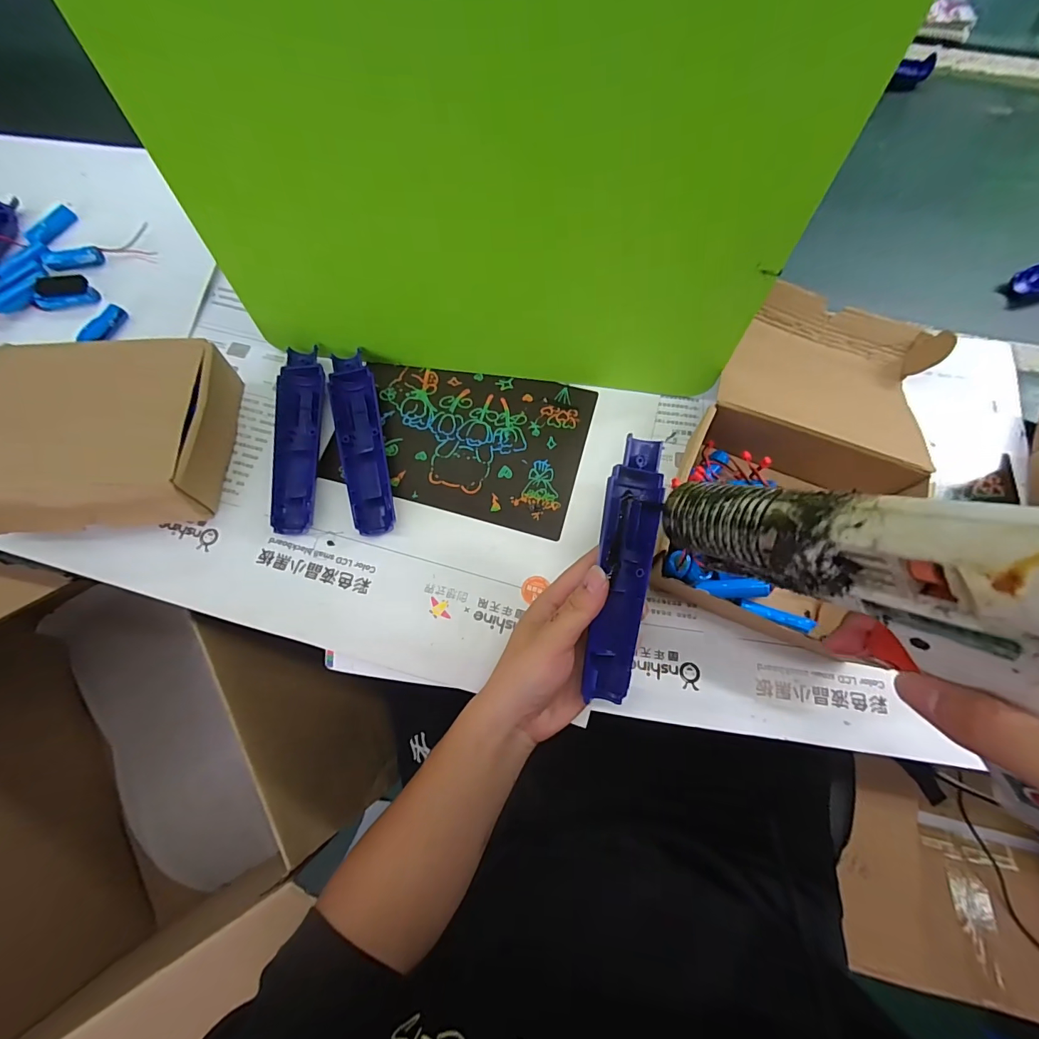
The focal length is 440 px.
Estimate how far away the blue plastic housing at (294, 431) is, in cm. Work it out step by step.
Endpoints: (302, 352), (292, 535)
Real size ≈ 15.6 cm
Size in the image = sqrt((302 - 292)^2 + (535 - 352)^2) = 183 px
Distance from the camera = focal length * real size / size in the image = 440 * 15.6 / 183 = 37.5 cm
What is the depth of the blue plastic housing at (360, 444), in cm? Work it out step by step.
Endpoints: (347, 357), (376, 536)
Real size ≈ 15.1 cm
Size in the image = sqrt((376 - 347)^2 + (536 - 357)^2) = 181 px
Distance from the camera = focal length * real size / size in the image = 440 * 15.1 / 181 = 36.7 cm
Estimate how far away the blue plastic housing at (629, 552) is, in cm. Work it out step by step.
Endpoints: (642, 440), (605, 701)
Real size ≈ 17.0 cm
Size in the image = sqrt((642 - 605)^2 + (701 - 440)^2) = 264 px
Distance from the camera = focal length * real size / size in the image = 440 * 17.0 / 264 = 28.3 cm
